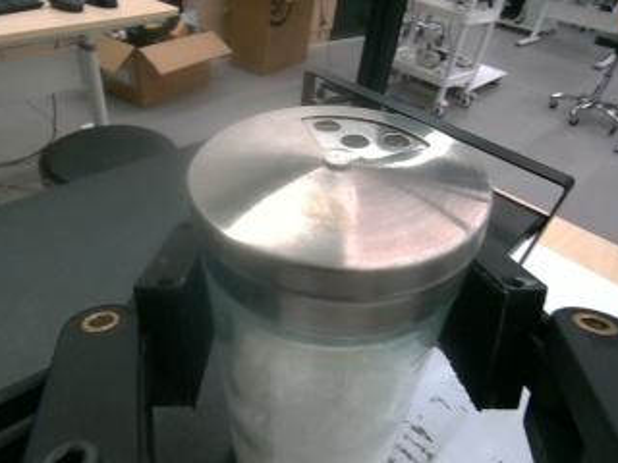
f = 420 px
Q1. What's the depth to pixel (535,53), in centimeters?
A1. 406.2 centimeters

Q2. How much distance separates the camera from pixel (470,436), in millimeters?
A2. 315 millimeters

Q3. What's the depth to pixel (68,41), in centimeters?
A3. 149.2 centimeters

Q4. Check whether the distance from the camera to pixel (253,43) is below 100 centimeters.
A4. No

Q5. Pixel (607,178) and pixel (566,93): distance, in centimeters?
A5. 124.9 centimeters

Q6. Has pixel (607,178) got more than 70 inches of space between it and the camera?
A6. Yes

